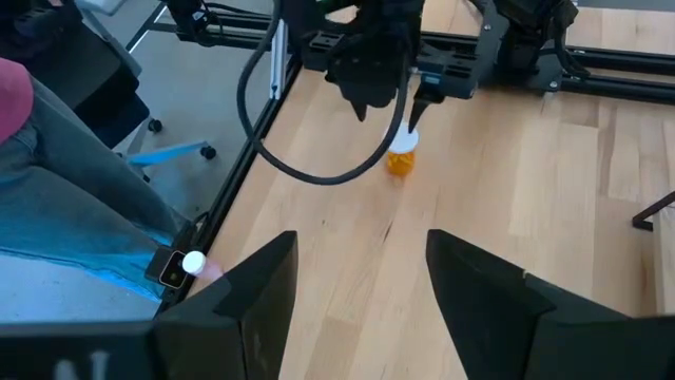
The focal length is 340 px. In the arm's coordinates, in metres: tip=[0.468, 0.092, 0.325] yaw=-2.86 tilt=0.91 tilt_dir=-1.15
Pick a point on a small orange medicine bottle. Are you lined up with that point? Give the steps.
Small orange medicine bottle: pixel (402, 148)
Where the gripper would land if it went straight down: (396, 347)
Offset right in the picture ≈ 0.027 m
Offset up in the picture ≈ 0.221 m
Picture right, in the arm's axes = (cos(yaw), sin(yaw)) = (cos(-2.86), sin(-2.86)) = (-0.961, -0.278)
Picture up, in the arm's axes = (-sin(yaw), cos(yaw)) = (0.278, -0.961)
Move = offset right × picture right + offset up × picture up = 0.027 × (-0.961, -0.278) + 0.221 × (0.278, -0.961) = (0.035, -0.220) m
New position = tip + move = (0.468, 0.092) + (0.035, -0.220) = (0.503, -0.128) m
Length of the move = √(0.035² + (-0.220)²) = 0.223 m
Lined up (within 0.02 m)? 0.223 ≥ 0.02, so no
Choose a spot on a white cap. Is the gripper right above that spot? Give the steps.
White cap: pixel (195, 259)
Where the gripper would land if it went straight down: (396, 347)
Offset right in the picture ≈ -0.232 m
Offset up in the picture ≈ 0.093 m
Picture right, in the arm's axes = (cos(yaw), sin(yaw)) = (cos(-2.86), sin(-2.86)) = (-0.961, -0.278)
Picture up, in the arm's axes = (-sin(yaw), cos(yaw)) = (0.278, -0.961)
Move = offset right × picture right + offset up × picture up = -0.232 × (-0.961, -0.278) + 0.093 × (0.278, -0.961) = (0.249, -0.025) m
New position = tip + move = (0.468, 0.092) + (0.249, -0.025) = (0.717, 0.067) m
Length of the move = √(0.249² + (-0.025)²) = 0.250 m
Lined up (within 0.02 m)? 0.250 ≥ 0.02, so no
